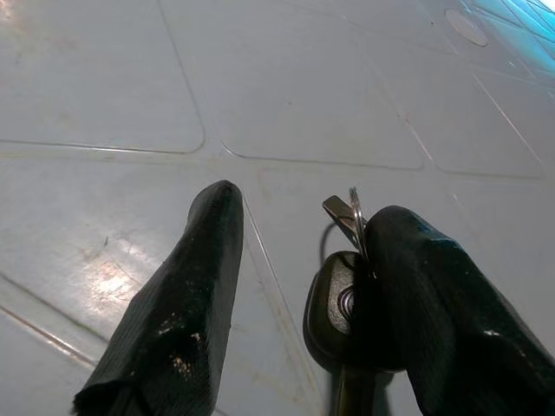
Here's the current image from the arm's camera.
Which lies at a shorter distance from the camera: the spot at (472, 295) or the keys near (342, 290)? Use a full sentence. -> Comparing how far the spot at (472, 295) and the keys near (342, 290) are from the camera, the nearer is the spot at (472, 295).
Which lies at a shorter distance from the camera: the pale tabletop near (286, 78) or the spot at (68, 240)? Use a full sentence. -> Comparing how far the pale tabletop near (286, 78) and the spot at (68, 240) are from the camera, the nearer is the spot at (68, 240).
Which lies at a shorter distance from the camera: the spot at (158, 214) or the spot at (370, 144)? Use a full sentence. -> Comparing how far the spot at (158, 214) and the spot at (370, 144) are from the camera, the nearer is the spot at (158, 214).
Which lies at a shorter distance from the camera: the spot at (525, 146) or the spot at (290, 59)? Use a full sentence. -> Comparing how far the spot at (525, 146) and the spot at (290, 59) are from the camera, the nearer is the spot at (290, 59).
